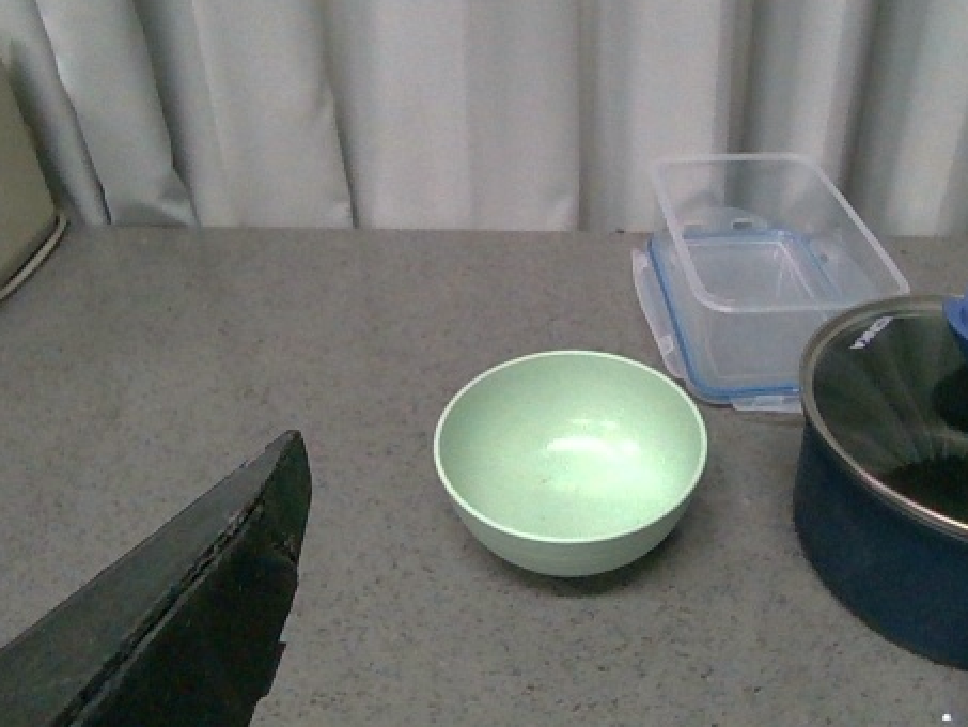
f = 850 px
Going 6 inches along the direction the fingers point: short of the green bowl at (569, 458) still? Yes
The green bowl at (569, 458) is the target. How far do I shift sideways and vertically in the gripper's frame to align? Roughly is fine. Move the gripper 0.01 metres to the left and 0.27 metres down.
